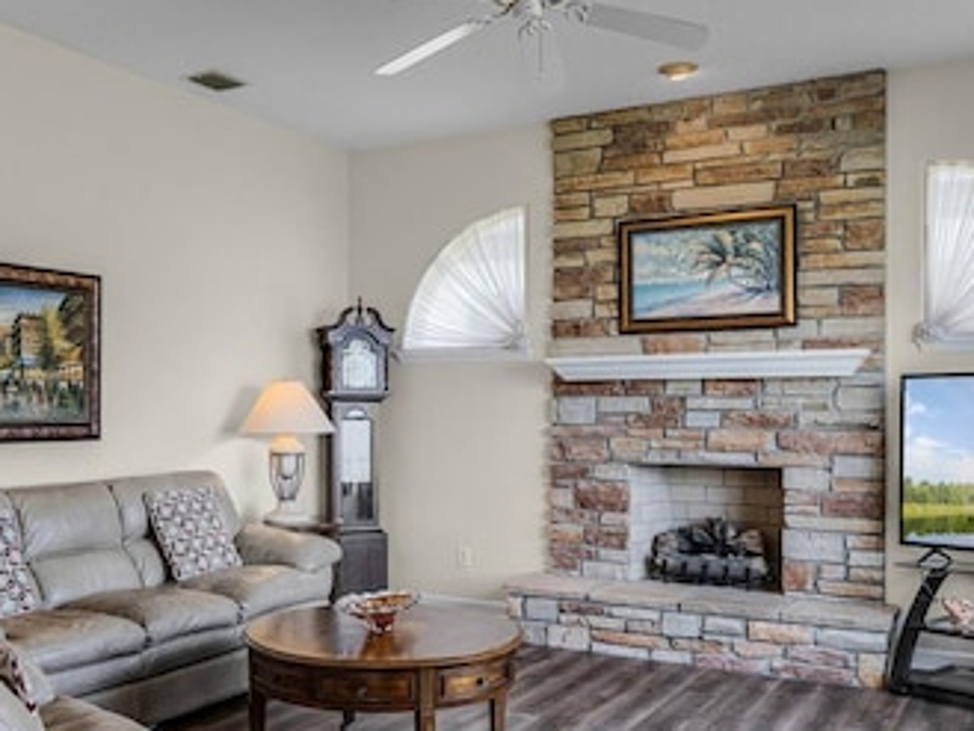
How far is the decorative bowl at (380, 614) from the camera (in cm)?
372.0
